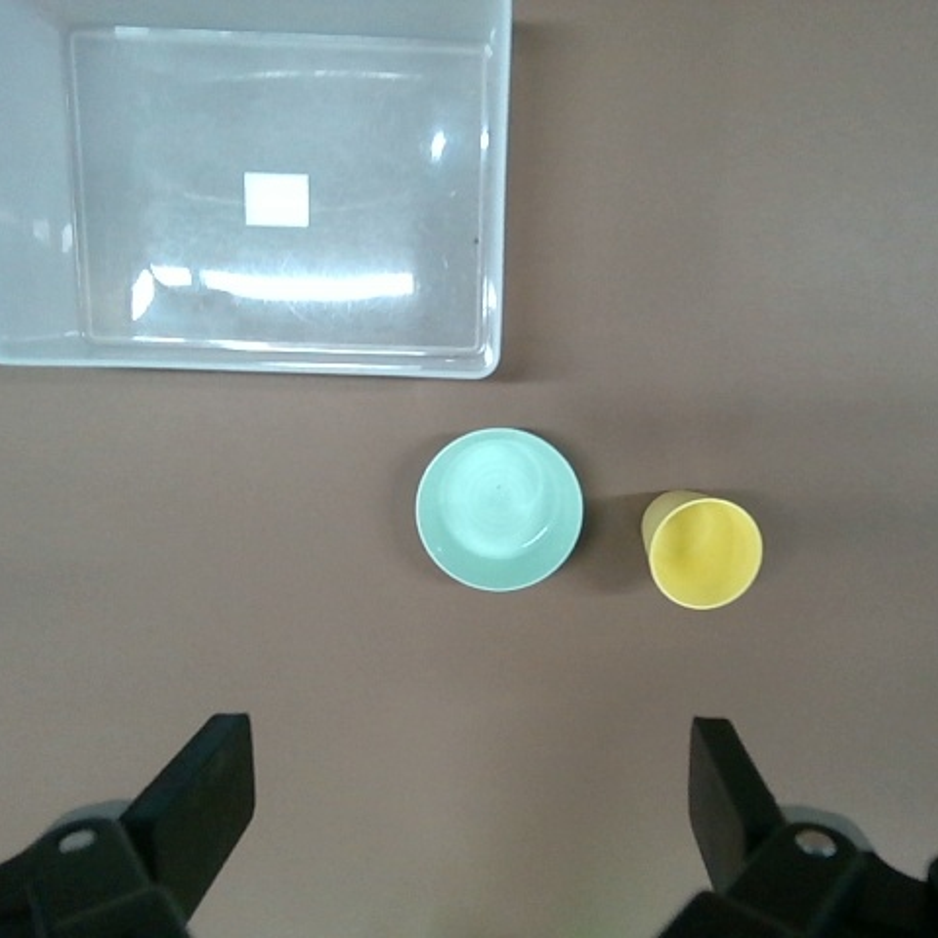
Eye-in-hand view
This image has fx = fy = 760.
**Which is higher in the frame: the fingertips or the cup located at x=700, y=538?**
In the frame, the cup located at x=700, y=538 appears higher than the fingertips.

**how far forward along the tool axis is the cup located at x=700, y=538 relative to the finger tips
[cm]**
Something like 41.6 centimeters.

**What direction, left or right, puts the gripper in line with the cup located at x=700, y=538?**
From what I can see, right.

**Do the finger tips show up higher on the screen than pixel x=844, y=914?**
Yes.

